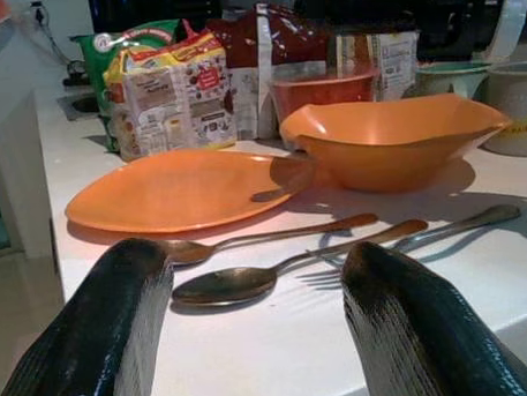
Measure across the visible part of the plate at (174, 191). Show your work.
True size ≈ 23.2 cm
Edges: (66, 208), (313, 170)
Size in pixels = √((313 - 66)² + (208 - 170)²) = 250 px
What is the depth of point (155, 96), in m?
0.567
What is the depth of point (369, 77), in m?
0.530
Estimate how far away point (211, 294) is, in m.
0.284
